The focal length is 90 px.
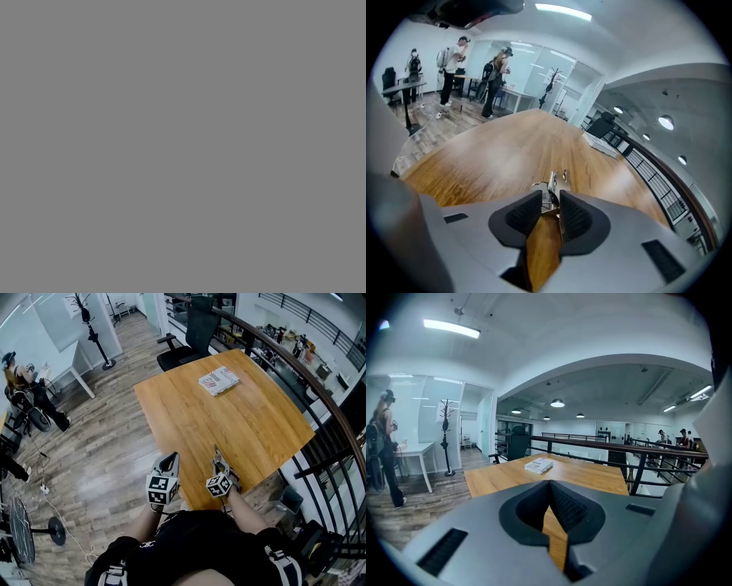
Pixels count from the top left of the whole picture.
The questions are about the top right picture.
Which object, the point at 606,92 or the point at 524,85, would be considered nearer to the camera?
the point at 524,85

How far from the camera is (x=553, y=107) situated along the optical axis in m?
2.953

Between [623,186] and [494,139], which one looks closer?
[494,139]

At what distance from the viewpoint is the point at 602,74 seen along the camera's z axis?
214.4 centimetres

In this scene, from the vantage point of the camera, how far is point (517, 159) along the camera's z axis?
0.192 meters

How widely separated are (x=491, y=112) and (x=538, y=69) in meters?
2.058

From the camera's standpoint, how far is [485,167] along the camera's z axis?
139 millimetres

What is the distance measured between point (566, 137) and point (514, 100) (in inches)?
134.76

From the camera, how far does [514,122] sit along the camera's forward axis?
353 millimetres

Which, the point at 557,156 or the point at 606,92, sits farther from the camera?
the point at 606,92

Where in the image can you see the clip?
[551,183]

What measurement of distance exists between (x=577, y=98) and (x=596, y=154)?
655.1 cm

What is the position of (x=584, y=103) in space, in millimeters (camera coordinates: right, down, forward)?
(1363, -1682, 3093)

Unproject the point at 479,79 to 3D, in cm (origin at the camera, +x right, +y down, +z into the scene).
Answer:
(-289.6, -278.9, 260.2)

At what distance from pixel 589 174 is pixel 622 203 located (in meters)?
0.148

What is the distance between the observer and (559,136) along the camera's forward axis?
42.7cm

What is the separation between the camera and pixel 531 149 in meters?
0.248

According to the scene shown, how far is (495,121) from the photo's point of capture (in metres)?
0.291
